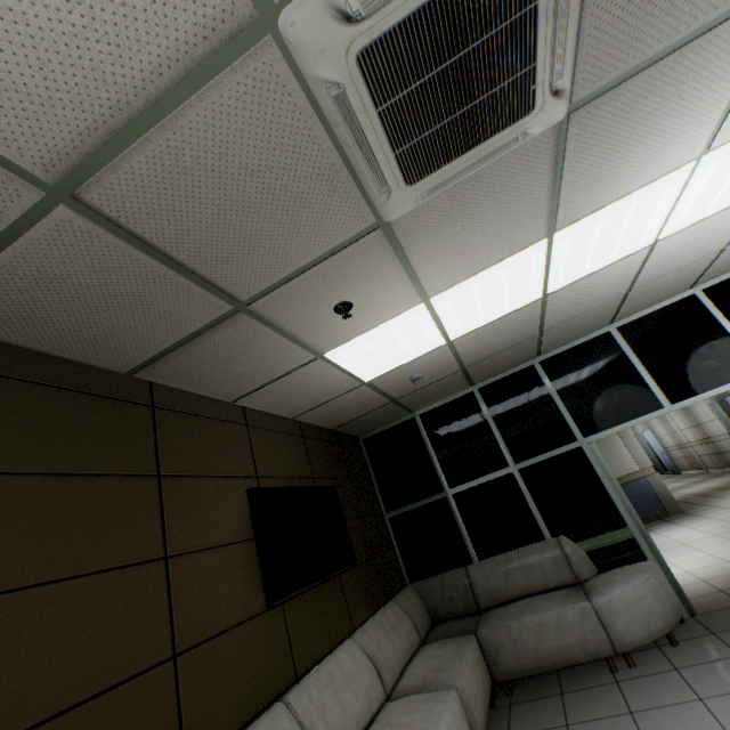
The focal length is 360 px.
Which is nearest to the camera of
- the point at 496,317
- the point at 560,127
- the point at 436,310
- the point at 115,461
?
the point at 560,127

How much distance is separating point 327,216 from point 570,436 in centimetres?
455

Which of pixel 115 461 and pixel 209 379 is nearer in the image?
pixel 115 461

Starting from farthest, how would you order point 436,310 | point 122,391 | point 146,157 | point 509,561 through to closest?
point 509,561 > point 436,310 > point 122,391 > point 146,157

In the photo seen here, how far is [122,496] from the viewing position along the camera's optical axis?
2.12 meters

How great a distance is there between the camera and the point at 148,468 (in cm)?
235

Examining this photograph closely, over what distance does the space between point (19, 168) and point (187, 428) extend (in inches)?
75.8

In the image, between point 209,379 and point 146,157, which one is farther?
point 209,379

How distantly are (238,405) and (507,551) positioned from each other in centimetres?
392

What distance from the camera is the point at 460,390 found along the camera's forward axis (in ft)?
18.0

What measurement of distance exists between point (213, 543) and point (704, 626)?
15.8 ft

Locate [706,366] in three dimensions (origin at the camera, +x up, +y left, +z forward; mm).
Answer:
(-21, -4237, 4527)

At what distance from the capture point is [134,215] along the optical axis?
1529 millimetres

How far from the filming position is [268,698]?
7.81ft

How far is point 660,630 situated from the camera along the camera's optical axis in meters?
3.49

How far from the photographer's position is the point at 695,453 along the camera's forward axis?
1348 cm

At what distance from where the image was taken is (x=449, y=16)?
4.01 feet

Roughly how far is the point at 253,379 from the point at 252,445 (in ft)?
2.31

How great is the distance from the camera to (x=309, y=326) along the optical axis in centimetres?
269

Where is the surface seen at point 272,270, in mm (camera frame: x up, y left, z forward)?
(533, 527, 2068)

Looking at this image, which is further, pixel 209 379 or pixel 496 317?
pixel 496 317

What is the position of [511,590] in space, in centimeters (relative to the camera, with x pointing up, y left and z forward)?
(-272, -177, 441)

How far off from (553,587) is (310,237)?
15.5ft
